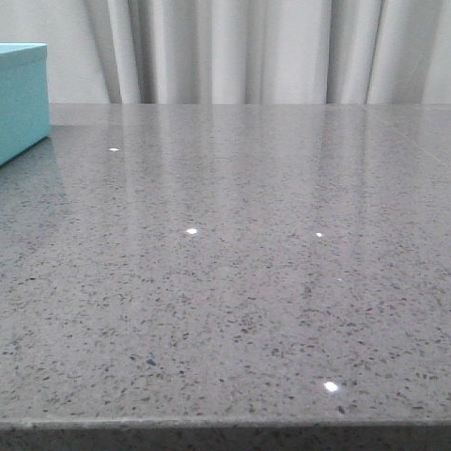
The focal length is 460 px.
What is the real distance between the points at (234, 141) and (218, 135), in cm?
2.8
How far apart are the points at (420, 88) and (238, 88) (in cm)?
32.0
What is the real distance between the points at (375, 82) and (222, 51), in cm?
25.0
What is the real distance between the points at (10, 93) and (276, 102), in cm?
44.1
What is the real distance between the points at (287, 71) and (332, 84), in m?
0.086
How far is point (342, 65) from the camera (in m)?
0.756
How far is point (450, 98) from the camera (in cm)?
78.7
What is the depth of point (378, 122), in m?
0.764
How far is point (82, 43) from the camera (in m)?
0.714
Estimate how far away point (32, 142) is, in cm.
49.5
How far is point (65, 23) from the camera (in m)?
0.698
